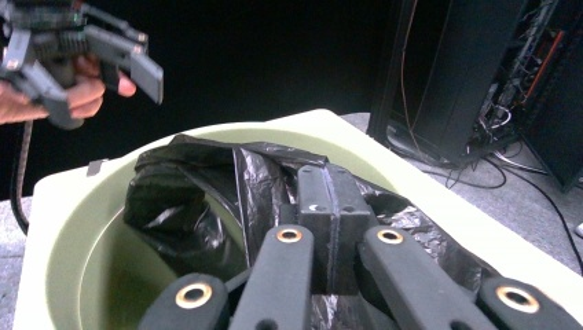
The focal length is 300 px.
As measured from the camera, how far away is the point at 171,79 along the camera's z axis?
1134 millimetres

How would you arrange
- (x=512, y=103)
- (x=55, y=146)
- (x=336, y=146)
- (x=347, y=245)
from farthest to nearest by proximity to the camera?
(x=512, y=103), (x=55, y=146), (x=336, y=146), (x=347, y=245)

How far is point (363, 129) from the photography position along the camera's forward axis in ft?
5.642

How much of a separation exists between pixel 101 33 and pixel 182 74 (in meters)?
0.974

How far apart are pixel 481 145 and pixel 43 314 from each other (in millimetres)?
1953

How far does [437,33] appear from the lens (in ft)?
4.461

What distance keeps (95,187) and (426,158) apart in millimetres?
1736

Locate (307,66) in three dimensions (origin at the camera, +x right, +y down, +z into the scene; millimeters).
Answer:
(75, -455, 1388)

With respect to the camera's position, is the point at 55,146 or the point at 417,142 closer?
the point at 55,146

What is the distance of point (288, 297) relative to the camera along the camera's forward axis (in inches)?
1.98

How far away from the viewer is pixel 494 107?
5.272 feet

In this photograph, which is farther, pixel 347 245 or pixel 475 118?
pixel 475 118

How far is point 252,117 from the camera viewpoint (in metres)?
1.389

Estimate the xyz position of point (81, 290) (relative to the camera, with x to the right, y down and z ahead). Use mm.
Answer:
(-121, 73, 172)

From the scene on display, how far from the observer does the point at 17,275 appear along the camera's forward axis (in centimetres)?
110.2

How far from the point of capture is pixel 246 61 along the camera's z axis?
4.059 ft

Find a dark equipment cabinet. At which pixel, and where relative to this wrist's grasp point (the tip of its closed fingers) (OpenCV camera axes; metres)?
[473,76], offset (0.822, -0.409, 1.239)

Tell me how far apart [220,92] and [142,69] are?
1061 mm
